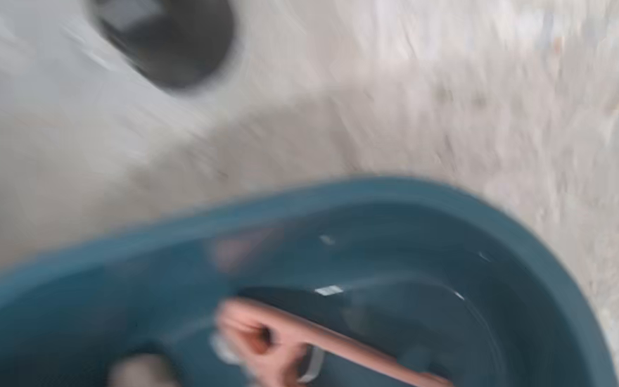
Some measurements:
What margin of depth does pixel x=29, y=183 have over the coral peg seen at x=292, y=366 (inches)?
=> approximately 2.3 in
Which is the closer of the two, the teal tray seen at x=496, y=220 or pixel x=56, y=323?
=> the teal tray seen at x=496, y=220
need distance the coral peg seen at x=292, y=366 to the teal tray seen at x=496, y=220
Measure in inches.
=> approximately 3.4 in
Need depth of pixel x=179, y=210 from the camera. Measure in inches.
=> approximately 7.5 in
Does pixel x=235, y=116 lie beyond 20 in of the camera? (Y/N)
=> N
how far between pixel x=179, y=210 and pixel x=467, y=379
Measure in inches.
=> approximately 4.7 in
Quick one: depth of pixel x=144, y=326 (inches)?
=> approximately 6.4 in
